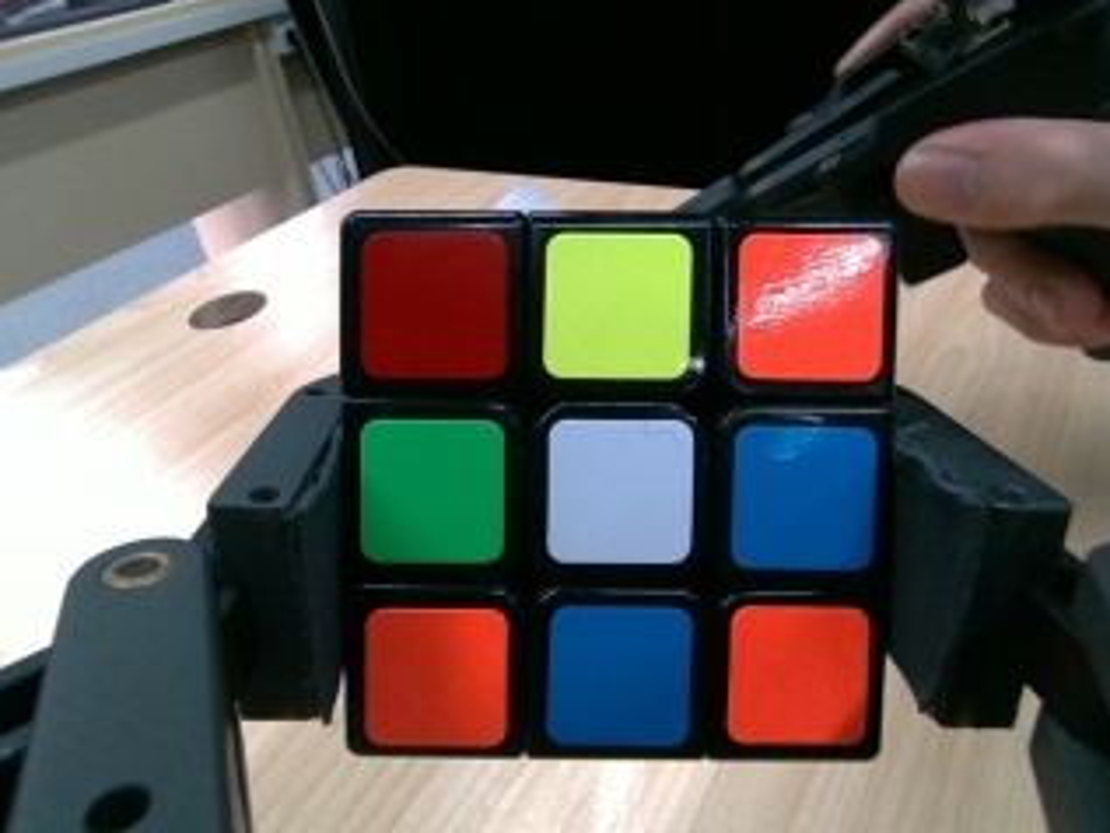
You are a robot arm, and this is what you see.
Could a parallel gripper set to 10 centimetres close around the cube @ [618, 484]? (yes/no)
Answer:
yes
